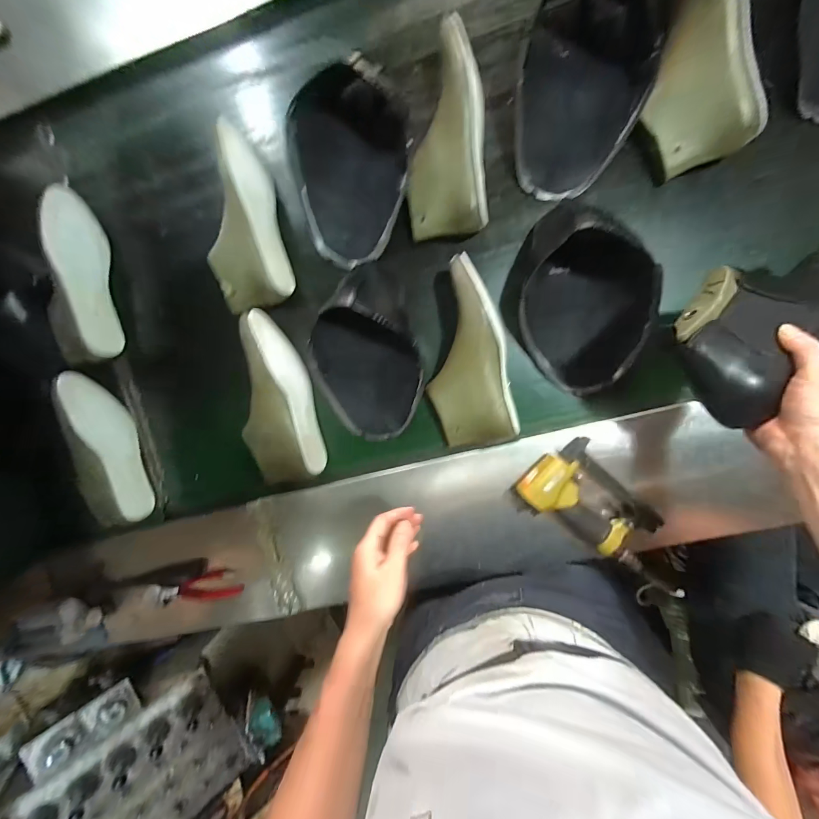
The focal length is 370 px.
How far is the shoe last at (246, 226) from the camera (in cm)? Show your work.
Opposite edges: (219, 117), (263, 307)
True span across the view: about 31.1 cm
Apparent span = sqrt((263 - 219)^2 + (307 - 117)^2) = 195 px
Depth = focal length * true span / apparent span = 370 * 31.1 / 195 = 59.0 cm
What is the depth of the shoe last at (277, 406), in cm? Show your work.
Opposite edges: (254, 308), (295, 483)
True span across the view: about 30.0 cm
Apparent span = sqrt((295 - 254)^2 + (483 - 308)^2) = 180 px
Depth = focal length * true span / apparent span = 370 * 30.0 / 180 = 61.7 cm
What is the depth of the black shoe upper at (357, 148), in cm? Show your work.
Opposite edges: (327, 64), (384, 252)
True span across the view: about 29.6 cm
Apparent span = sqrt((384 - 327)^2 + (252 - 64)^2) = 196 px
Depth = focal length * true span / apparent span = 370 * 29.6 / 196 = 55.9 cm
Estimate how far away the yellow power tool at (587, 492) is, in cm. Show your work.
Opposite edges: (537, 459), (633, 561)
True span across the view: about 22.2 cm
Apparent span = sqrt((633 - 537)^2 + (561 - 459)^2) = 140 px
Depth = focal length * true span / apparent span = 370 * 22.2 / 140 = 58.7 cm
